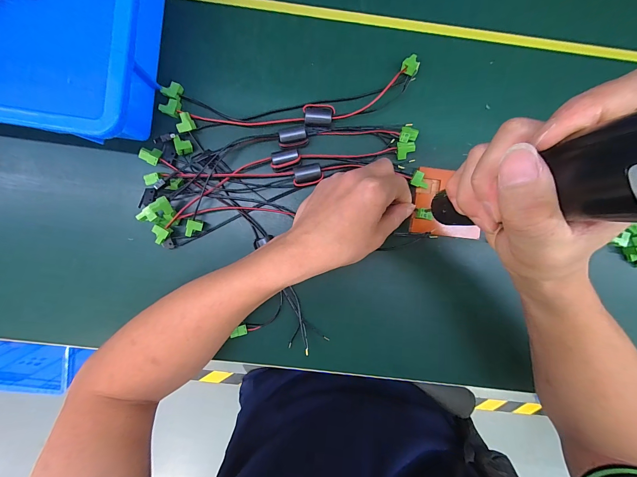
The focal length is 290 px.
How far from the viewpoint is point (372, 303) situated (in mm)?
326

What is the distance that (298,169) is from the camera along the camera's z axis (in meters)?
0.310

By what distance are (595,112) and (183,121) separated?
32.1cm

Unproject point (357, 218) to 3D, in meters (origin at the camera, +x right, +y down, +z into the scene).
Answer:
(0.034, -0.017, 0.251)

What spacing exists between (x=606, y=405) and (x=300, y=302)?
0.274 metres

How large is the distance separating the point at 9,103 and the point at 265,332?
377 millimetres

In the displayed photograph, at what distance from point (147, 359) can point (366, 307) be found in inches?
8.58

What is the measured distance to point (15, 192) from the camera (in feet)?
1.043

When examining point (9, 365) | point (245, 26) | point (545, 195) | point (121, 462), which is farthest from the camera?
point (9, 365)

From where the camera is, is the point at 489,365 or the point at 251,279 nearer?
the point at 251,279

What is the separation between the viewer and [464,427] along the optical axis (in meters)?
0.391

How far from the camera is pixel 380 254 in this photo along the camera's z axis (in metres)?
0.328

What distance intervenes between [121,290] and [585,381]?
55.5 cm

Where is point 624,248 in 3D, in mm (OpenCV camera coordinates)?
(351, 12, 331)

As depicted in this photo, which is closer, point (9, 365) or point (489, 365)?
point (489, 365)

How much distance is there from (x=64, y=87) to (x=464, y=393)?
0.640 metres

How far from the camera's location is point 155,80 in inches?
11.74

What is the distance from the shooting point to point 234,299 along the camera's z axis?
0.840 ft

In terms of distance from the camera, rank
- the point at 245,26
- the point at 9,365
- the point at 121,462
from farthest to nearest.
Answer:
the point at 9,365 → the point at 245,26 → the point at 121,462

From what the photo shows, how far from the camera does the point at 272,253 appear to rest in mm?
258

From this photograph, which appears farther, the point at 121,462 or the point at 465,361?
the point at 465,361

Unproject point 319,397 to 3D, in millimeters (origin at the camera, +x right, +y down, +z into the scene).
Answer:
(1, 199, 362)

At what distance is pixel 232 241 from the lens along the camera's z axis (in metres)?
0.329
